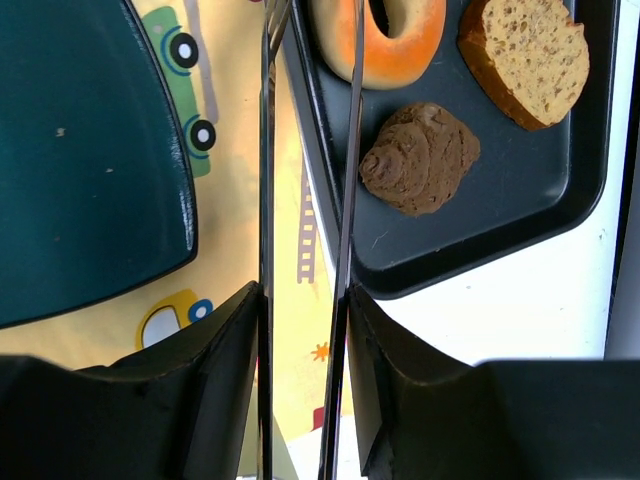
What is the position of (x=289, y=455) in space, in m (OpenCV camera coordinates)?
(-0.028, 0.188, 0.348)

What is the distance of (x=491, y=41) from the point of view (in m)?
0.255

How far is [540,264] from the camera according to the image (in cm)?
37.2

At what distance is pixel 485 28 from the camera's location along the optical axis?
0.251 metres

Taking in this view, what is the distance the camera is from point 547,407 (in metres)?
0.032

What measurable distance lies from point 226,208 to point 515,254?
0.262 meters

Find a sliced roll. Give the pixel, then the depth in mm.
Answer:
(525, 55), 267 mm

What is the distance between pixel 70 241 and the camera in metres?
0.221

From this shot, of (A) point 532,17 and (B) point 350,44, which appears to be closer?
(B) point 350,44

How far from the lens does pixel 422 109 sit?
0.777ft

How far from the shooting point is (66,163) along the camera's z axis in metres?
0.210

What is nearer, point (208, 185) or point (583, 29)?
point (208, 185)

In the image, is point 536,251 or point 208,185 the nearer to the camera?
point 208,185

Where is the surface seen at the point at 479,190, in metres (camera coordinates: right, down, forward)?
(0.130, -0.045, 0.319)

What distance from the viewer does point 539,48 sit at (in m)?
0.268

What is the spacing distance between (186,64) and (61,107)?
0.069 metres

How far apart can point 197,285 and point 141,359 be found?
0.633 ft

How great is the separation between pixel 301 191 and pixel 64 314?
0.165m
